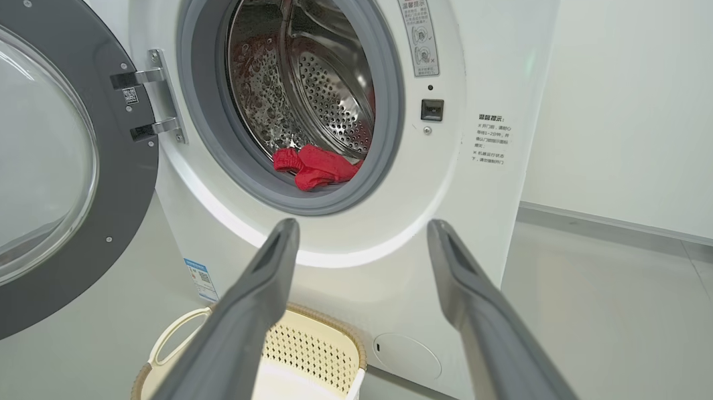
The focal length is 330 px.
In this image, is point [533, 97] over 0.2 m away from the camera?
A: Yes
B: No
A
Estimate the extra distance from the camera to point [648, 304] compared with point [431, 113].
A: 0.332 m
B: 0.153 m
A
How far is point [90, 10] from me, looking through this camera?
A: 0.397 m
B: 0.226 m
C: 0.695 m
A
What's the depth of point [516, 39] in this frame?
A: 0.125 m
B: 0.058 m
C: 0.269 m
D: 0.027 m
C
